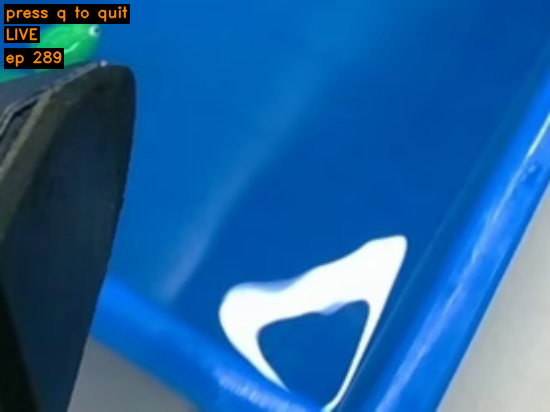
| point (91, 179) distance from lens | 8 cm |
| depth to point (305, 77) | 23 cm |
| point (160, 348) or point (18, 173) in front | point (18, 173) |
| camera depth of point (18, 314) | 6 cm |
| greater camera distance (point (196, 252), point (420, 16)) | point (420, 16) |
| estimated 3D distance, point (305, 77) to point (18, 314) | 18 cm |
